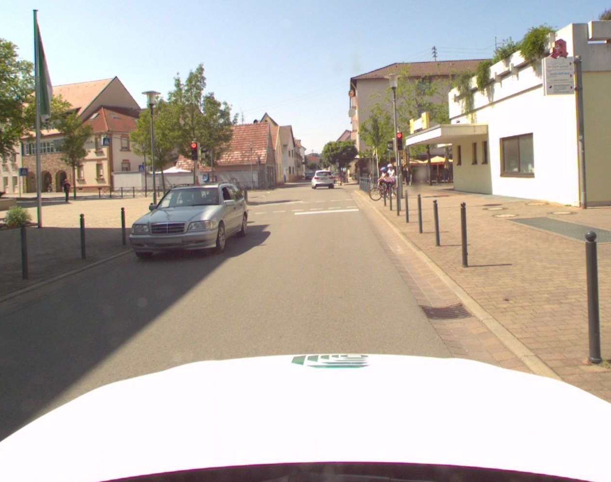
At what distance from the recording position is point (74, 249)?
10.8 metres

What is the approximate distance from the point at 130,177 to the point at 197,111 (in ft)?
103

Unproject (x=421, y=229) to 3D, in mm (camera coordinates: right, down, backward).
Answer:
(2726, -299, -11058)

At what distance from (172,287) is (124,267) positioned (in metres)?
2.21

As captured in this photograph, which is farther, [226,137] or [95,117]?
[95,117]

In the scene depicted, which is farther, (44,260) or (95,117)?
(95,117)

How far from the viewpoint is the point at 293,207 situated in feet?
67.9

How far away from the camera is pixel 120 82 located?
6453 centimetres

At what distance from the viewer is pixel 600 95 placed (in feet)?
42.5

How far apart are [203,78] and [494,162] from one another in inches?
661

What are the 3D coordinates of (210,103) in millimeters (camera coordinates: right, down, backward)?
(-5247, -7543, -25528)

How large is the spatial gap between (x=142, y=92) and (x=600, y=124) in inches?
576

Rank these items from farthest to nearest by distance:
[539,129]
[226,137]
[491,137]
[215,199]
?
[226,137] → [491,137] → [539,129] → [215,199]

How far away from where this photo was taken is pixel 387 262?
26.0 ft

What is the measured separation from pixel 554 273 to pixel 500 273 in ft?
2.27

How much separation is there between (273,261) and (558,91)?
9800mm

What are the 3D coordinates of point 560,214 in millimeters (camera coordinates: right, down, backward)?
(6608, -711, -11991)

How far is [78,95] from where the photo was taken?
64.2m

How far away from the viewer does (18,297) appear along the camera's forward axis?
6860 mm

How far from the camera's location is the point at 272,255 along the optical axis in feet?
29.5

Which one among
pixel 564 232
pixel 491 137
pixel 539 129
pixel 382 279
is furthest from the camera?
pixel 491 137

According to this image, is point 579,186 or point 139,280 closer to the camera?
point 139,280

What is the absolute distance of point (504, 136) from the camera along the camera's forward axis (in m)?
18.1
